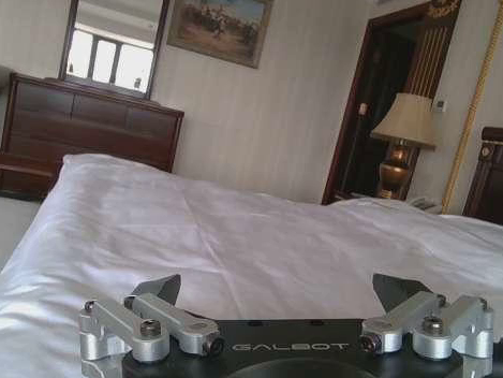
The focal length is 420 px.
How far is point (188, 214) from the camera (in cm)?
105.2
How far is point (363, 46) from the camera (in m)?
3.98
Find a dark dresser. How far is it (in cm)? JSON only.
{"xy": [56, 118], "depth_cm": 289.8}
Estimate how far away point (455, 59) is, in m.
2.84
